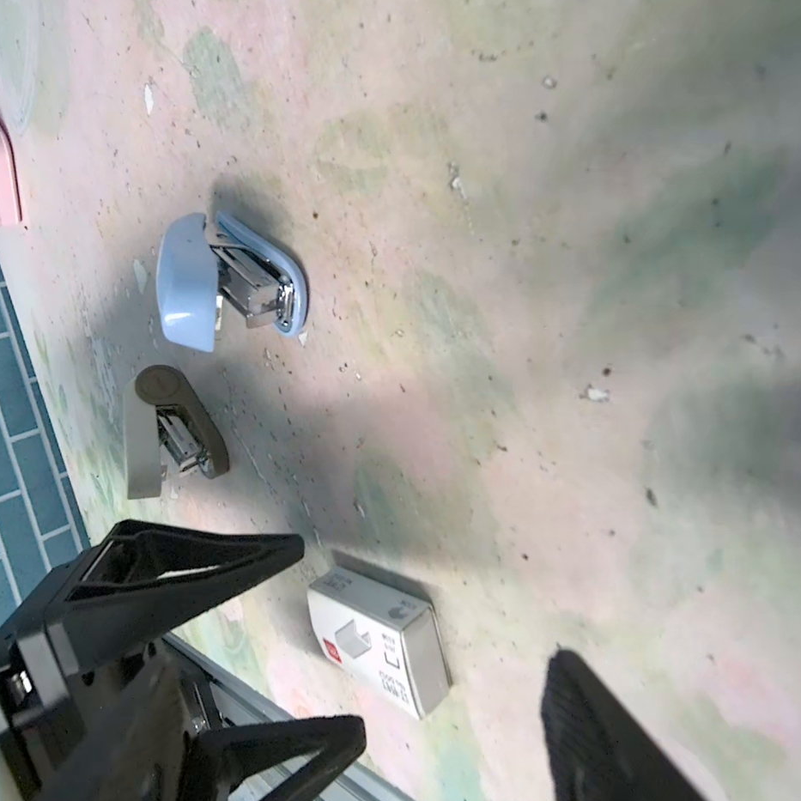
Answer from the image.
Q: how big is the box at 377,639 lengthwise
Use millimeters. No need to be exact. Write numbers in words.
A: fifty-seven millimetres
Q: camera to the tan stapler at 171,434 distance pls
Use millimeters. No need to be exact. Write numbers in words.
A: three hundred two millimetres
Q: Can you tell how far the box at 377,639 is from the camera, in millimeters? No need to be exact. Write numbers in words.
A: one hundred ninety-four millimetres
